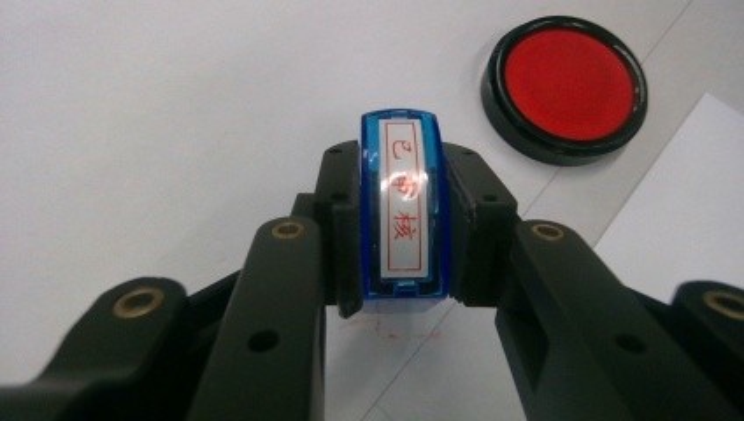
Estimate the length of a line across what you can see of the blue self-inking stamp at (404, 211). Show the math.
Real size ≈ 5.3 cm
Endpoints: (404, 109), (404, 297)
Size in pixels = 297 - 109 = 188 px
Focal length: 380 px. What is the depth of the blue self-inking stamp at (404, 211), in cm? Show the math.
Distance = focal length * real size / size in pixels = 380 * 5.3 / 188 = 10.7 cm
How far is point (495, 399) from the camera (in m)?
0.134
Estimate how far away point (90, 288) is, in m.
0.142
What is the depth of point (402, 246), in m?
0.098
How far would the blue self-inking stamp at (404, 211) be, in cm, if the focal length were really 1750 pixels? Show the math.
Distance = focal length * real size / size in pixels = 1750 * 5.3 / 188 = 49.3 cm
